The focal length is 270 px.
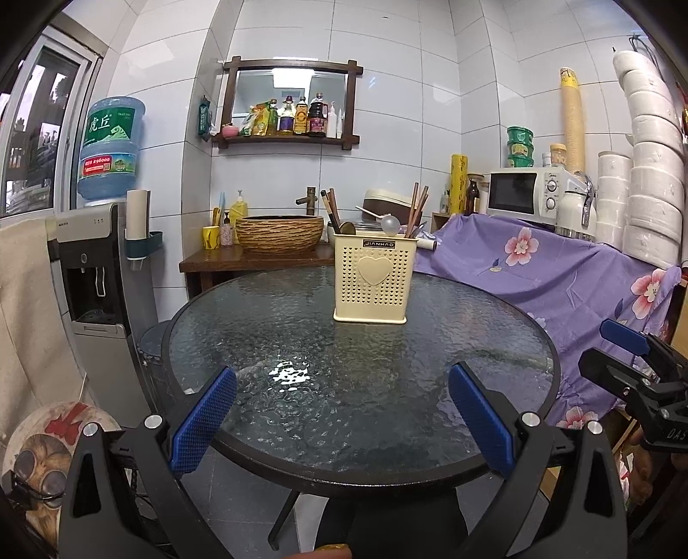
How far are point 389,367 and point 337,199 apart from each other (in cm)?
120.7

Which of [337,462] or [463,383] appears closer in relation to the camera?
[463,383]

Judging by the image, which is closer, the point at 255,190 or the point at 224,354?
the point at 224,354

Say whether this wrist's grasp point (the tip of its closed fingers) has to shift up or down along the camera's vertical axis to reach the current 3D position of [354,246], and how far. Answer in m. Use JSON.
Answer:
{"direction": "up", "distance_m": 0.107}

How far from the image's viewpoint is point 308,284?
27.61 inches

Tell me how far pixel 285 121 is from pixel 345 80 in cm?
46.3

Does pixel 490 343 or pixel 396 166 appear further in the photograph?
pixel 396 166

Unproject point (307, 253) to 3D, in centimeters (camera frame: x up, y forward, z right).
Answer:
(14.7, 105.8, -14.5)

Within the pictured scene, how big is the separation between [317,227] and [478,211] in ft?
2.766

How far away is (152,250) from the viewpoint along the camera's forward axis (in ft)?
2.459

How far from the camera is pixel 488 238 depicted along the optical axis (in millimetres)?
1036

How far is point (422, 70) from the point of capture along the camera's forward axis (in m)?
1.201

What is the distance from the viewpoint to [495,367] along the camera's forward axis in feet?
1.105

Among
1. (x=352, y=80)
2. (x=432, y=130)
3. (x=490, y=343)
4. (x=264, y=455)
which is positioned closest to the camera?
(x=264, y=455)

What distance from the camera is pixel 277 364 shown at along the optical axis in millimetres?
339

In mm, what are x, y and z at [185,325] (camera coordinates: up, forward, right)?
(-66, 417, -288)

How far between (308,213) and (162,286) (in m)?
0.793

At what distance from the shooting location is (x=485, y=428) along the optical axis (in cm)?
6.9

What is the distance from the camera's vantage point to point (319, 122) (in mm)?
1118

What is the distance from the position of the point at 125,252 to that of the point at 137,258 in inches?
2.33

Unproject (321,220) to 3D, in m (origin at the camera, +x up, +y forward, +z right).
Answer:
(0.291, 1.090, -0.092)

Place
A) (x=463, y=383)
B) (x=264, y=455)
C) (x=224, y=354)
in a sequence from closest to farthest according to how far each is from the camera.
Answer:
(x=463, y=383) → (x=264, y=455) → (x=224, y=354)

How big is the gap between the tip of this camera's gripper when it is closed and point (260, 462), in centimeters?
14.5

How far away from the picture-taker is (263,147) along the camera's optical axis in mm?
1212

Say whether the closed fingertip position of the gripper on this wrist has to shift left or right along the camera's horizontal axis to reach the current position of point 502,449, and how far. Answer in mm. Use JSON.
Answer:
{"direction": "right", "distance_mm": 48}

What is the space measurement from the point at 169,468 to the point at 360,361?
32.3cm

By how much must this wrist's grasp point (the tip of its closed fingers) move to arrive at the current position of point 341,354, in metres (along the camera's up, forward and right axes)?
(-0.059, 0.245, -0.002)
